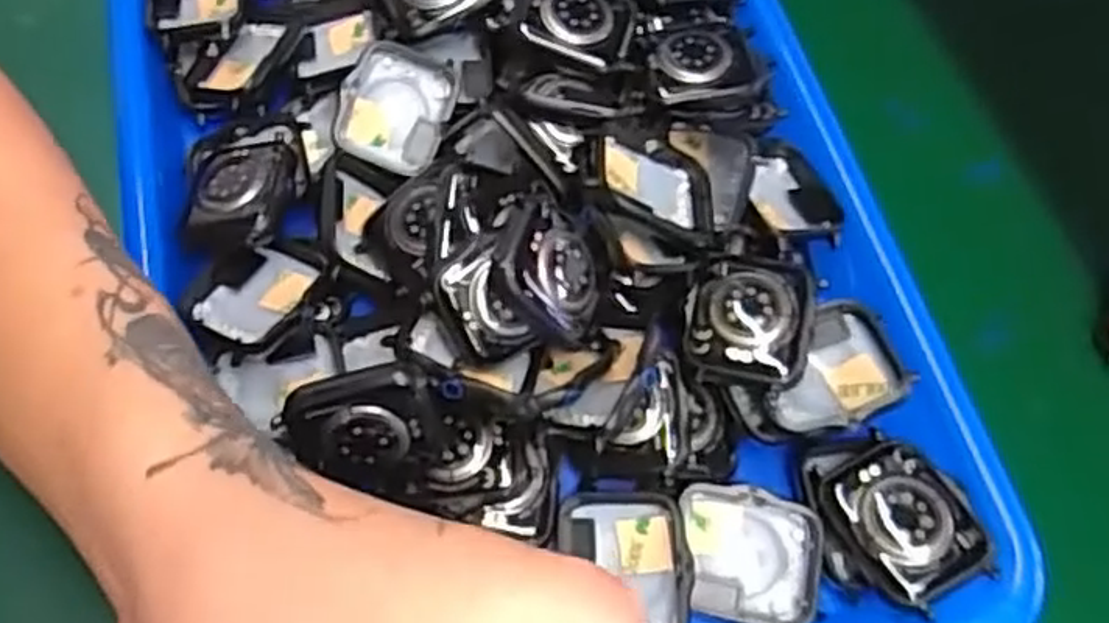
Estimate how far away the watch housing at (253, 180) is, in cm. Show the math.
Edge pixels: (244, 131), (244, 248)
True span ≈ 4.0 cm
Span in pixels = 248 − 131 = 117 px
Focal length ≈ 990 px
Distance from the camera = focal length × true span / span in pixels = 990 × 4.0 / 117 = 33.8 cm
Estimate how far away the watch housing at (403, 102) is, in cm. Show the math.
Edge pixels: (417, 52), (370, 165)
True span ≈ 4.3 cm
Span in pixels = √((417 − 370)² + (165 − 52)²) = 122 px
Distance from the camera = focal length × true span / span in pixels = 990 × 4.3 / 122 = 34.9 cm
